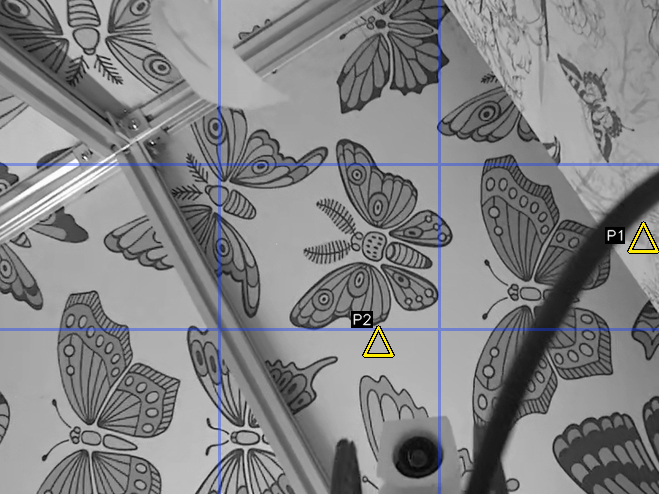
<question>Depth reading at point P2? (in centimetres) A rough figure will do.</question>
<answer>67 centimeters</answer>
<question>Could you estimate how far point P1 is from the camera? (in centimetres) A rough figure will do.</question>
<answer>47 centimeters</answer>
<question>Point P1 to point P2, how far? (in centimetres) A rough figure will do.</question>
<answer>31 centimeters</answer>
